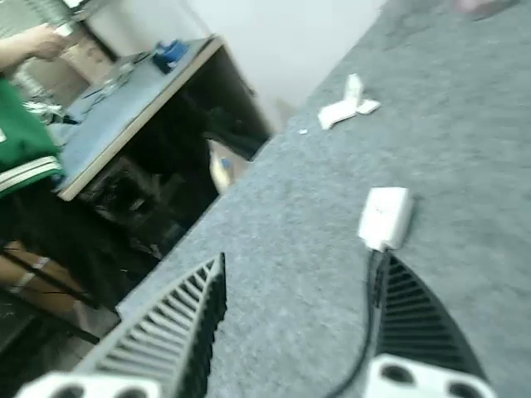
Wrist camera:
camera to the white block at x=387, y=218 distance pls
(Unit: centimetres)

28.7 centimetres

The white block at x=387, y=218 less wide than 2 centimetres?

nope

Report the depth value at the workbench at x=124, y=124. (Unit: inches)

45.4 inches

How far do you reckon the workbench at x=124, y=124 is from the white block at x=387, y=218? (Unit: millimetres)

1042 millimetres

